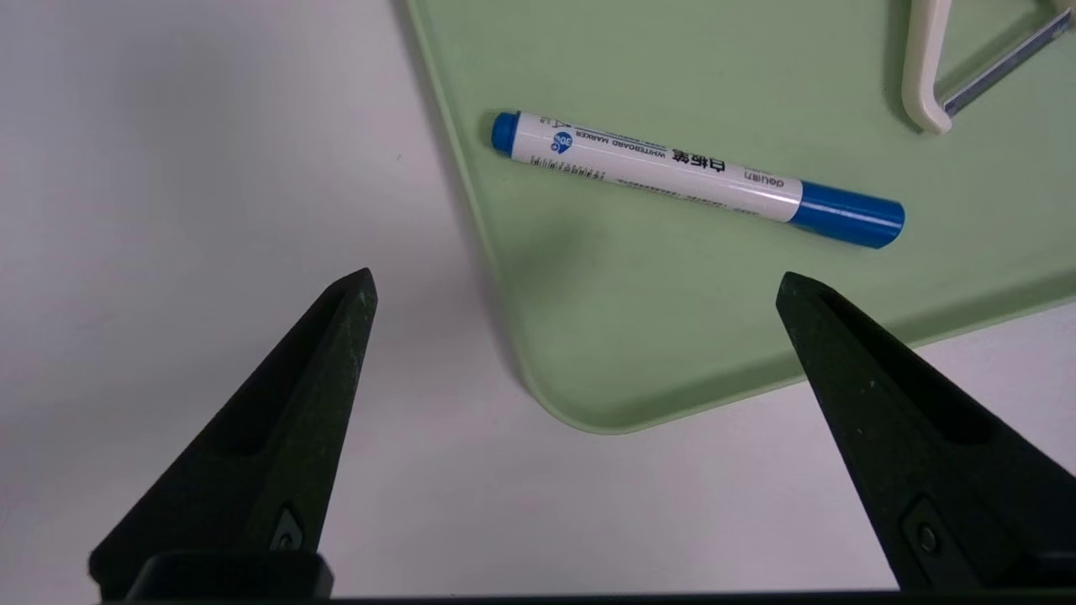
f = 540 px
Q: The marker, length end to end?
A: about 145 mm
Q: Can the hand, opened 30 mm, get around the blue cap near 853,217? Return a boolean.
A: true
Q: Give the depth of the tray relative to the camera.
A: about 201 mm
Q: Looking at the marker, how wide is it?
A: about 15 mm
